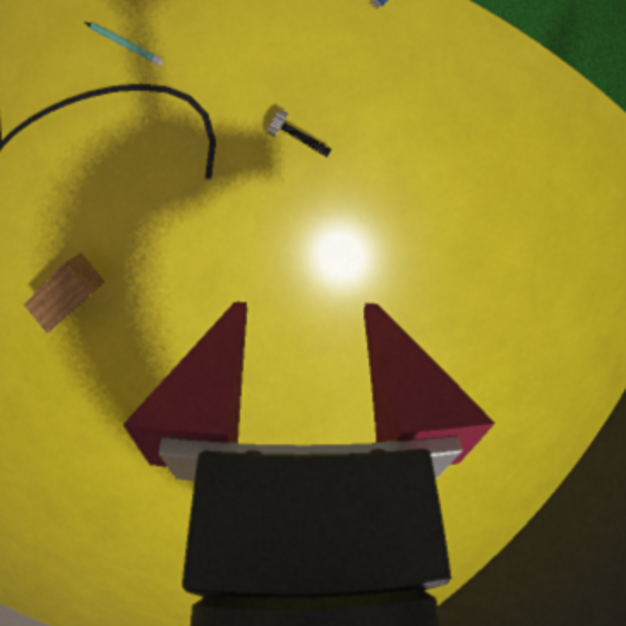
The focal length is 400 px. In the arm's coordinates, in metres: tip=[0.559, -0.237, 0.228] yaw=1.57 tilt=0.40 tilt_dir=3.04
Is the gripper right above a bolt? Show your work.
Bolt: pixel (297, 134)
Spot straight below the gripper: (285, 222)
Offset right in the image ≈ 0.008 m
Offset up in the image ≈ 0.077 m
Image right, in the arm's axes = (cos(yaw), sin(yaw)) = (cos(1.57), sin(1.57)) = (0.001, 1.000)
Image up, in the arm's axes = (-sin(yaw), cos(yaw)) = (-1.000, 0.001)
Move = offset right * image right + offset up * image up = 0.008 * (0.001, 1.000) + 0.077 * (-1.000, 0.001) = (-0.077, 0.008) m
Goal = tip + move = (0.559, -0.237) + (-0.077, 0.008) = (0.482, -0.229) m
Length of the move = sqrt((-0.077)^2 + 0.008^2) = 0.077 m
Lined up (within 0.02 m)? 0.077 >= 0.02, so no
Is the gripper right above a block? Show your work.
Block: pixel (64, 292)
Spot straight below the gripper: (285, 222)
Offset right in the image ≈ -0.203 m
Offset up in the image ≈ -0.056 m
Image right, in the arm's axes = (cos(yaw), sin(yaw)) = (cos(1.57), sin(1.57)) = (0.001, 1.000)
Image up, in the arm's axes = (-sin(yaw), cos(yaw)) = (-1.000, 0.001)
Move = offset right * image right + offset up * image up = -0.203 * (0.001, 1.000) + (-0.056) * (-1.000, 0.001) = (0.056, -0.203) m
Goal = tip + move = (0.559, -0.237) + (0.056, -0.203) = (0.615, -0.440) m
Length of the move = sqrt(0.056^2 + (-0.203)^2) = 0.211 m
Lined up (within 0.02 m)? 0.211 >= 0.02, so no
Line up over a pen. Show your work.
Pen: pixel (126, 43)
Spot straight below the gripper: (285, 222)
Offset right in the image ≈ -0.143 m
Offset up in the image ≈ 0.164 m
Image right, in the arm's axes = (cos(yaw), sin(yaw)) = (cos(1.57), sin(1.57)) = (0.001, 1.000)
Image up, in the arm's axes = (-sin(yaw), cos(yaw)) = (-1.000, 0.001)
Move = offset right * image right + offset up * image up = -0.143 * (0.001, 1.000) + 0.164 * (-1.000, 0.001) = (-0.164, -0.143) m
Goal = tip + move = (0.559, -0.237) + (-0.164, -0.143) = (0.395, -0.380) m
Length of the move = sqrt((-0.164)^2 + (-0.143)^2) = 0.218 m
Lined up to begin with (within 0.02 m)? 0.218 >= 0.02, so no
